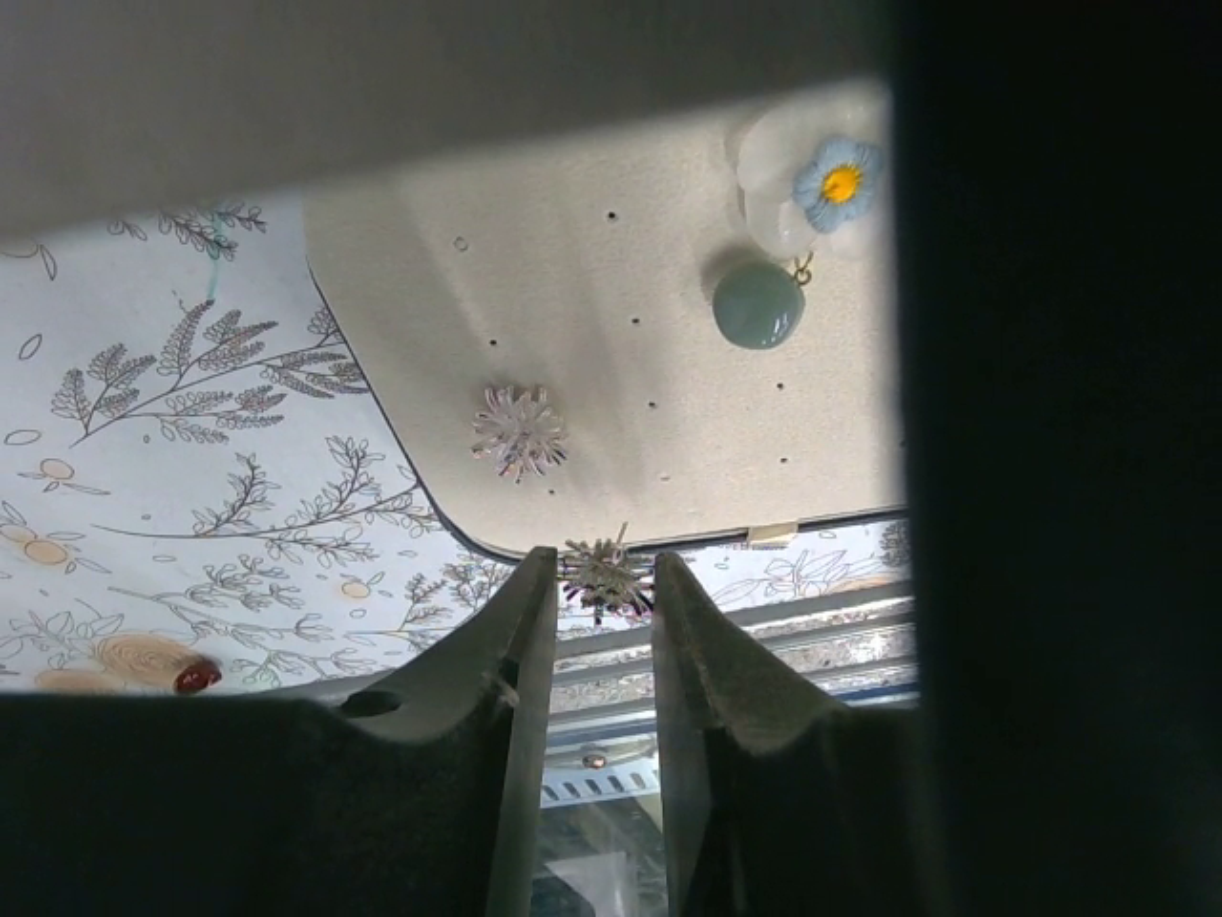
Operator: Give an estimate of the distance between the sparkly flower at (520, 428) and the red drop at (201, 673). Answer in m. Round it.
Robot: About 0.20 m, straight-line.
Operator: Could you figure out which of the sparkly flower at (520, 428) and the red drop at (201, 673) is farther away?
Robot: The red drop is farther.
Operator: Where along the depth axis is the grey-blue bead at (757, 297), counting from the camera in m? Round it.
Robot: Close to 0.12 m.
